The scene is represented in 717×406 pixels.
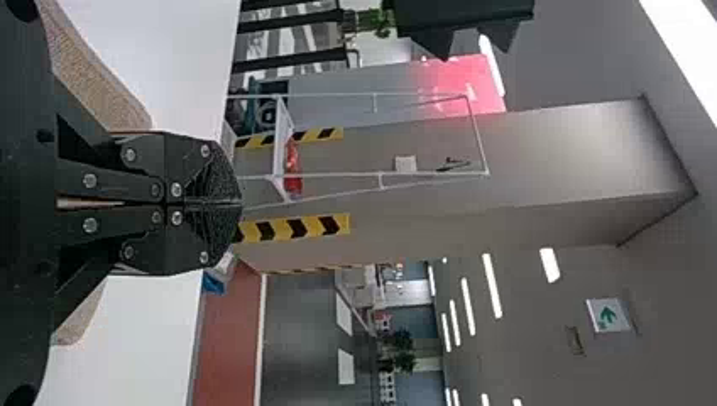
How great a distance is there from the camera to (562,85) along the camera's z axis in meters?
3.283

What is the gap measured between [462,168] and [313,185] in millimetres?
895

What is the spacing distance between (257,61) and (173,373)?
197.0 cm

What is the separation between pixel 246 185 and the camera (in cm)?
222.9

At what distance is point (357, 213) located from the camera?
6.952 feet

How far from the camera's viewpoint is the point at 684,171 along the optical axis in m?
2.012

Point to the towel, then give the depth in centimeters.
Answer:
(93, 71), 22.3 centimeters

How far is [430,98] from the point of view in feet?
8.000

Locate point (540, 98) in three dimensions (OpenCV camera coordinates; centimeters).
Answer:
(181.2, -105.4, 375.5)

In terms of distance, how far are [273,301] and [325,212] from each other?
4.929 feet

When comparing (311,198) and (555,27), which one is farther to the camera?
(555,27)

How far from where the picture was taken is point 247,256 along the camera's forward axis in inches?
97.20

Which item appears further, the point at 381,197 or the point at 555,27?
the point at 555,27

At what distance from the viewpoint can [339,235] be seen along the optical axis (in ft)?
7.303

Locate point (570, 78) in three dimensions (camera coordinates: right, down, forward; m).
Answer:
(1.770, -1.052, 3.120)

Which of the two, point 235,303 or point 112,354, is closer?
point 112,354

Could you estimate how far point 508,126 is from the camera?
7.433 ft

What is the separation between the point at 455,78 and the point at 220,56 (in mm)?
2227
